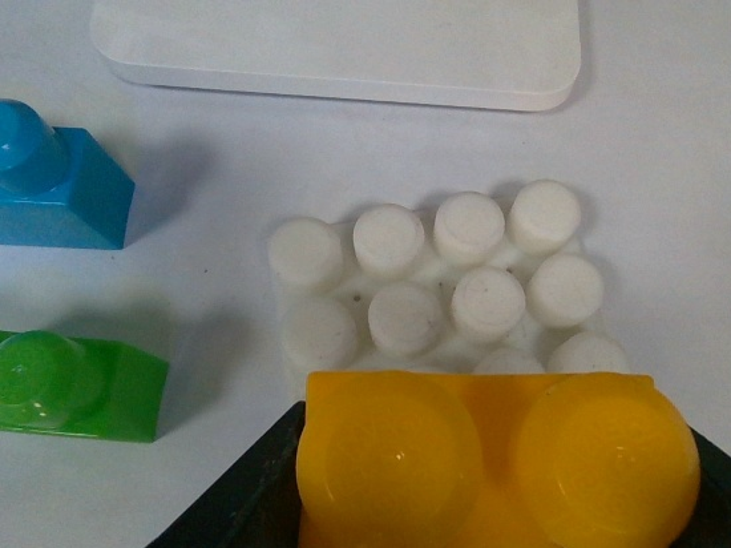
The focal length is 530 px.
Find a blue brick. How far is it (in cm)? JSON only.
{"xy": [53, 180], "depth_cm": 17.8}
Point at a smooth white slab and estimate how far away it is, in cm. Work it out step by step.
Position in the image: (347, 55)
Edges: (103, 56), (581, 56)
Size in pixels = 581 - 103 = 478 px
Physical size ~ 21.2 cm
Depth = focal length * physical size / size in pixels = 530 * 21.2 / 478 = 23.5 cm
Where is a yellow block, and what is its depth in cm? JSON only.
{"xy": [495, 463], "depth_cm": 8.4}
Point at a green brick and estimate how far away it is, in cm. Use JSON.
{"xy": [73, 386], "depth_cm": 15.1}
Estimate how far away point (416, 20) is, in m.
0.24
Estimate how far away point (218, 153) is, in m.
0.23
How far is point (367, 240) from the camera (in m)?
0.20
